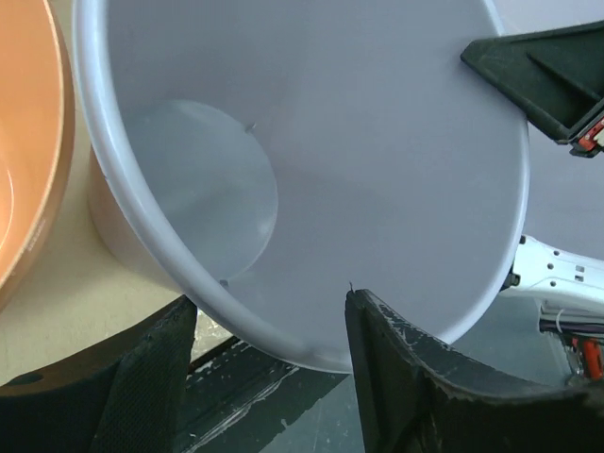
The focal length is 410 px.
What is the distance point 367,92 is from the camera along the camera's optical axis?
0.934 feet

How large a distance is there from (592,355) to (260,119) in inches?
33.96

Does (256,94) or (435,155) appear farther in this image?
(256,94)

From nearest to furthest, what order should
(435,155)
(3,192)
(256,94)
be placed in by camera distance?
(435,155) → (256,94) → (3,192)

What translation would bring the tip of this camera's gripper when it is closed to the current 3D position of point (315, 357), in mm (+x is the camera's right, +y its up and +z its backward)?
(14, -23, -5)

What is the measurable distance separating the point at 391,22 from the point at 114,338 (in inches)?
9.88

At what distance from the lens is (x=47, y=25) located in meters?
0.134

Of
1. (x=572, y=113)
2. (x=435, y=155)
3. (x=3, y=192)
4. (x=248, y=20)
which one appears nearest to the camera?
(x=572, y=113)

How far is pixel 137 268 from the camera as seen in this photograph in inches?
14.58

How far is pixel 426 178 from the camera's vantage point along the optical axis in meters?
0.277

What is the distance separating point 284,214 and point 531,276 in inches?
10.98

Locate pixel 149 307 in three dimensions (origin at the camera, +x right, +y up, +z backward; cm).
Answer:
(-14.2, -7.5, -37.5)

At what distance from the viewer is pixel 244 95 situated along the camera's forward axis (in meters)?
0.298

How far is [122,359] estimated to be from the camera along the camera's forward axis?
8.4cm

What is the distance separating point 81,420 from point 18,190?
1.106ft

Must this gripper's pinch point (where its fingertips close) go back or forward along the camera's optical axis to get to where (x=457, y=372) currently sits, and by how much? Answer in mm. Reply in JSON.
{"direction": "back", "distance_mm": 72}

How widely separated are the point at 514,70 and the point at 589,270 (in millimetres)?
289

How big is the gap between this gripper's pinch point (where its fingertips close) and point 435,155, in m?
0.178

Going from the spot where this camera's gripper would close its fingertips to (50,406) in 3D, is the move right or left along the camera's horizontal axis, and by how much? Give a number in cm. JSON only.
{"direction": "left", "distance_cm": 2.5}

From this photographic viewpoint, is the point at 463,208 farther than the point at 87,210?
No

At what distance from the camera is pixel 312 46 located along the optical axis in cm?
27.4

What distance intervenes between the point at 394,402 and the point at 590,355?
94.0 centimetres

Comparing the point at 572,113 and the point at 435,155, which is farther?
the point at 435,155

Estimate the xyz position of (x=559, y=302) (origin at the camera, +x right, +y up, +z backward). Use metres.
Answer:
(0.276, -0.082, -0.433)

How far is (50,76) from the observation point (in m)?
0.145

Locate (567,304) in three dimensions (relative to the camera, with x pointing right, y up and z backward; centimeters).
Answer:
(28.3, -8.3, -43.0)

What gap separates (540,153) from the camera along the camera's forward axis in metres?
0.653
